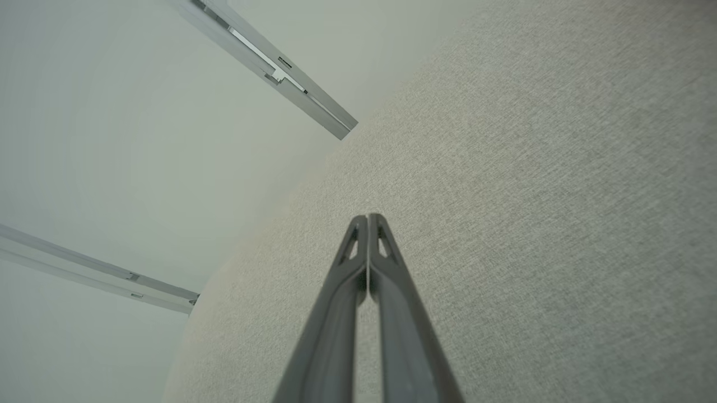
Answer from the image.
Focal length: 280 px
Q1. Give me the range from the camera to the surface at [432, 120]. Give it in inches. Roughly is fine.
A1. About 11 inches.

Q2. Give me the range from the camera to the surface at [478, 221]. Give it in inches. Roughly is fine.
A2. About 7 inches.

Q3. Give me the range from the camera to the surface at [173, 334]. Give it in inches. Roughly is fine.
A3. About 42 inches.

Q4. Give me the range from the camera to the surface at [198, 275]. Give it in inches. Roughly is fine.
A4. About 45 inches.

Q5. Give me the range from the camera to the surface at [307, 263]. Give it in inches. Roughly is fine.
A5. About 13 inches.

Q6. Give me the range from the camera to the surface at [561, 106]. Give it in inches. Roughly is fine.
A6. About 7 inches.

